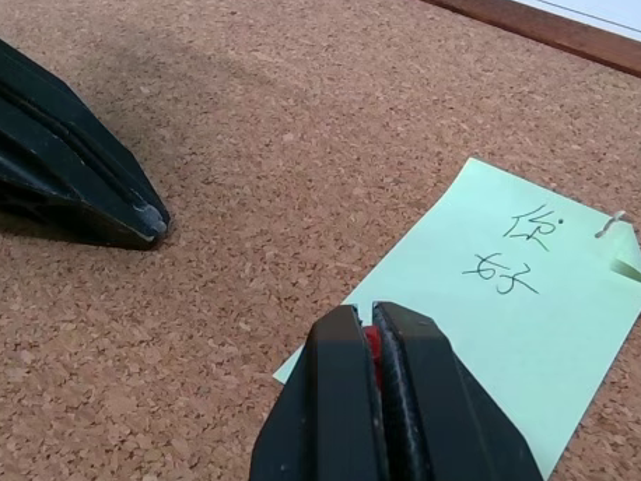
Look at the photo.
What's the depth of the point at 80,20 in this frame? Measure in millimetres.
205
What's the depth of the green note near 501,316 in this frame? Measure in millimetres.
114
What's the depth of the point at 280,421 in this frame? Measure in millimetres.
70
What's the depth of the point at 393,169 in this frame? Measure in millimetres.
146
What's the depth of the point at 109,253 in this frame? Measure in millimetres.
127
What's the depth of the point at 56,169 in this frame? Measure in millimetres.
115
